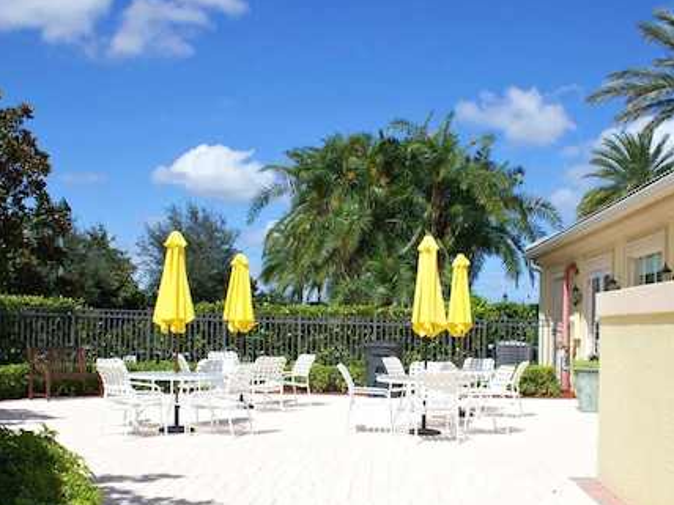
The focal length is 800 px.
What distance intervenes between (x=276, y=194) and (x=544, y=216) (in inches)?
346

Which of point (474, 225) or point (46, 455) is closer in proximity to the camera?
point (46, 455)

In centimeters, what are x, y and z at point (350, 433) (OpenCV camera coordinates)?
(18, 247, 1088)

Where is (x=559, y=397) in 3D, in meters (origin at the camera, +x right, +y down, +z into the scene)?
(4.78, 3.11, 17.08)

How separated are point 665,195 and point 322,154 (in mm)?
15801

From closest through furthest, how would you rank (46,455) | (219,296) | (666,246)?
(46,455) → (666,246) → (219,296)

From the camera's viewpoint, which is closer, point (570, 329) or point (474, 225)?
point (570, 329)

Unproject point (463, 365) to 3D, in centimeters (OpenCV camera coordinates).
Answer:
(236, 211, 1488)

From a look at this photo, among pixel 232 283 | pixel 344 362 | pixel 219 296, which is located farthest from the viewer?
pixel 219 296

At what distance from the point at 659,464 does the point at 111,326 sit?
47.8ft

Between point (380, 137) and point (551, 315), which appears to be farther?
point (380, 137)

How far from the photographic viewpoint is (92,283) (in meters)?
30.9

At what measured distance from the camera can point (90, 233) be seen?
32331 millimetres

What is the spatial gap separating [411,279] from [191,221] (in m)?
13.1

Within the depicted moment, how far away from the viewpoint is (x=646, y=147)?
2843 cm

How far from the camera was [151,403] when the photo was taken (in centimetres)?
1037

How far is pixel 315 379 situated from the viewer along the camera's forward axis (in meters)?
17.7

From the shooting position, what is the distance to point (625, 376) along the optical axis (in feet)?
21.0

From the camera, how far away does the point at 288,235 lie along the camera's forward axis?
25.2m

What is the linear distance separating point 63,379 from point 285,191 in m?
12.2

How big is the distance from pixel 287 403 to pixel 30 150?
8612mm

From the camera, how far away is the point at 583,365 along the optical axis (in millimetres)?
14291

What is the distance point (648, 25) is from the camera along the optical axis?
771 inches
